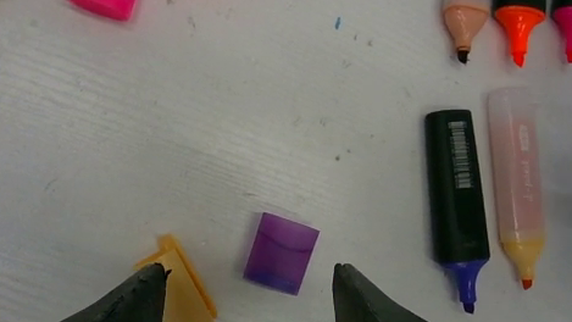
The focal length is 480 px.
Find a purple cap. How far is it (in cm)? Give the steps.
Pixel: (283, 244)
Edge pixels: (269, 286), (291, 221)
Size in pixels = √((291 - 269)² + (286 - 221)²) = 69 px
Actual size ≈ 2.9 cm
Depth = focal length × actual size / size in pixels = 480 × 2.9 / 69 = 20.2 cm
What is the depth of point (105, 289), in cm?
19.6
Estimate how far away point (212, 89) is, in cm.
20.9
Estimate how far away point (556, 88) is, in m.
0.26
